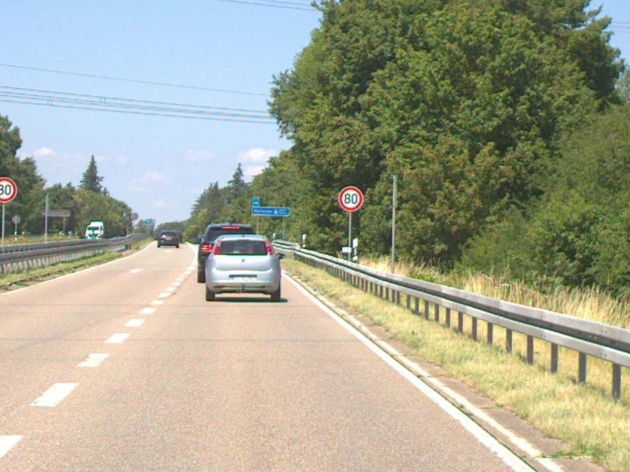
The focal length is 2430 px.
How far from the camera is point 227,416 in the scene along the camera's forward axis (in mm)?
20073

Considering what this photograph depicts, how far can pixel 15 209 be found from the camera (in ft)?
239

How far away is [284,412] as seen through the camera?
20736 millimetres

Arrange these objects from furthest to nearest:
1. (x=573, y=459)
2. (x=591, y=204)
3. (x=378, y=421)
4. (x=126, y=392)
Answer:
(x=591, y=204) → (x=126, y=392) → (x=378, y=421) → (x=573, y=459)

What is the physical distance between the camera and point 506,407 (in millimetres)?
21322

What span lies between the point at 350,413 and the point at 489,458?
3927 mm

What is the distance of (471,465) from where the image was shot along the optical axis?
53.3ft

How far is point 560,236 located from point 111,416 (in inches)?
1059

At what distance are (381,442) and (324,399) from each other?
427cm

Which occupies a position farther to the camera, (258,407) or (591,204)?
(591,204)

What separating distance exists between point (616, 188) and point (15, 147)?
2894 centimetres

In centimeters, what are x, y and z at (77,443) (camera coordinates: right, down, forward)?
(-171, 149, 1745)

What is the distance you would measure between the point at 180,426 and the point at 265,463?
3.03 m

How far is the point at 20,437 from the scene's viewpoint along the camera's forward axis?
59.1 ft

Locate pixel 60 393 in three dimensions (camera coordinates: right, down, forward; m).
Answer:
(-2.37, 1.46, 22.61)

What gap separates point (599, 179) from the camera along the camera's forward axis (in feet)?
160

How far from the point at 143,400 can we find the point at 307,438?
156 inches

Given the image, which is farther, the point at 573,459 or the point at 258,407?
the point at 258,407

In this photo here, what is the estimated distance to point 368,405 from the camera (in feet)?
71.2

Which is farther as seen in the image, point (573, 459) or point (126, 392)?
point (126, 392)

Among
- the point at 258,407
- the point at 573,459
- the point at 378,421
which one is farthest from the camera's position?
the point at 258,407

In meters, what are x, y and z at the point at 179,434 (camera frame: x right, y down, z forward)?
(-1.02, 1.48, 18.33)

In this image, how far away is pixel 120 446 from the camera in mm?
17350
